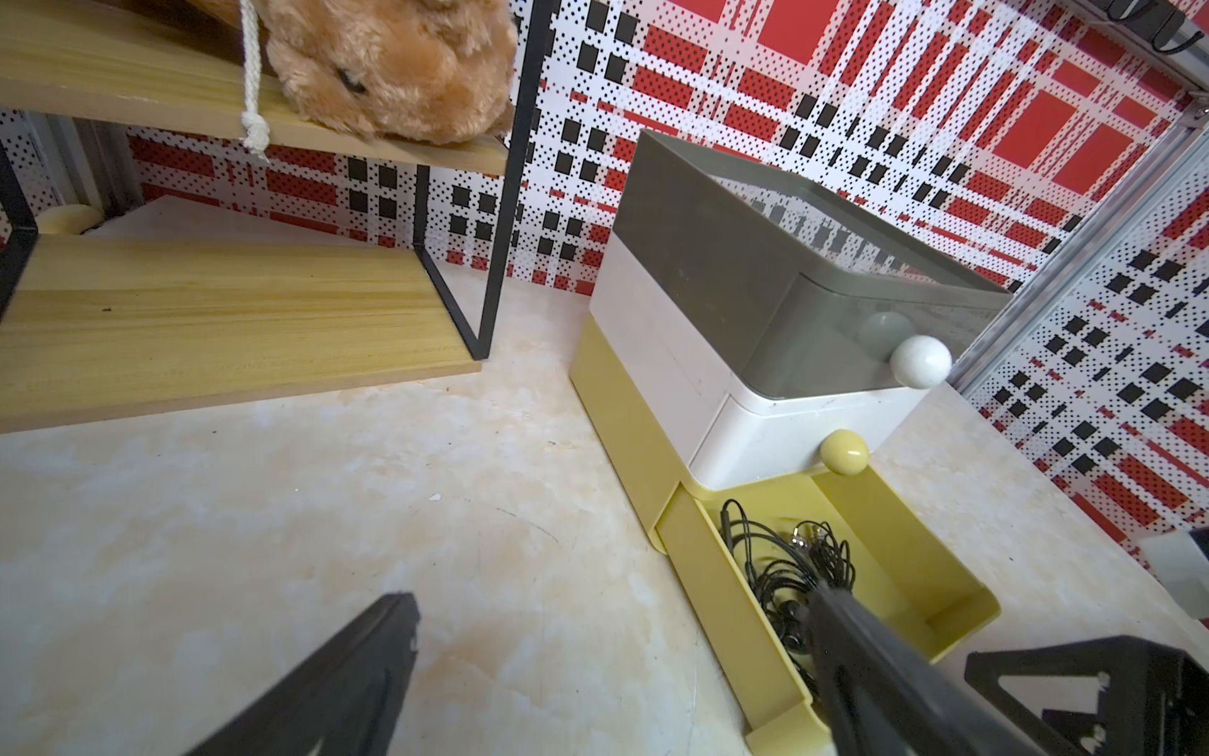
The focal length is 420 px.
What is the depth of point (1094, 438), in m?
0.61
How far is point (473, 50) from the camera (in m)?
0.20
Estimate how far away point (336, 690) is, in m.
0.07
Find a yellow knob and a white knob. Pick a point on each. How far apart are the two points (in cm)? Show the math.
Yellow knob: at (845, 450), depth ≈ 27.4 cm
White knob: at (921, 360), depth ≈ 23.4 cm
Offset across the image ≈ 5.7 cm
Depth offset = 27.4 - 23.4 = 4.0 cm
Distance = √(offset across the image² + depth offset²) = √(5.7² + 4.0²) = 7.0 cm
